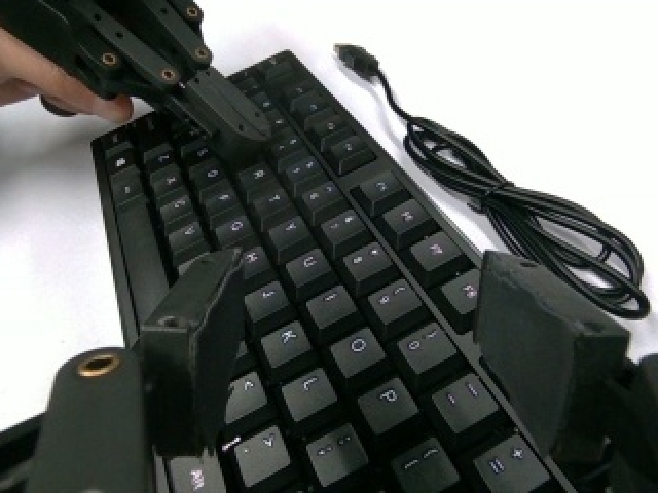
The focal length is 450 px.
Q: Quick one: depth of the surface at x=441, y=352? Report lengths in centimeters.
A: 13.5 centimeters
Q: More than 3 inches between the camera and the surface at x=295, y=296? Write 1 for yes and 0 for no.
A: 1
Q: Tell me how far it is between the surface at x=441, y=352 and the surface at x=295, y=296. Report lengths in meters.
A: 0.056 meters
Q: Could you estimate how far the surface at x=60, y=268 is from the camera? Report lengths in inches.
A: 8.4 inches
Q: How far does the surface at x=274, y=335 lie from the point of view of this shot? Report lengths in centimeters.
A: 14.9 centimeters
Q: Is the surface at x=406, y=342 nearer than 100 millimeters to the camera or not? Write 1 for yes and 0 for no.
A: 0
